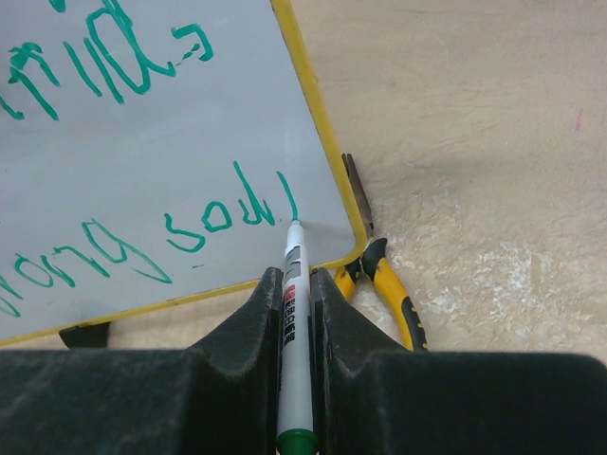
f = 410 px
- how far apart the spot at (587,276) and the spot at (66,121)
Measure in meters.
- 0.262 meters.
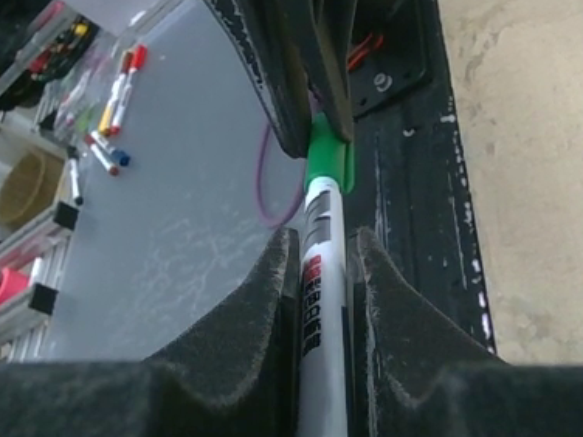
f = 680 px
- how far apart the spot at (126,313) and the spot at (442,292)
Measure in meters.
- 0.342 meters.
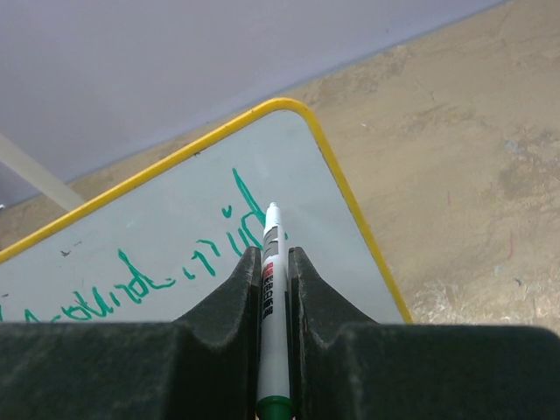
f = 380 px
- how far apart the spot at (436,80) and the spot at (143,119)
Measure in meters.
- 0.489 meters.
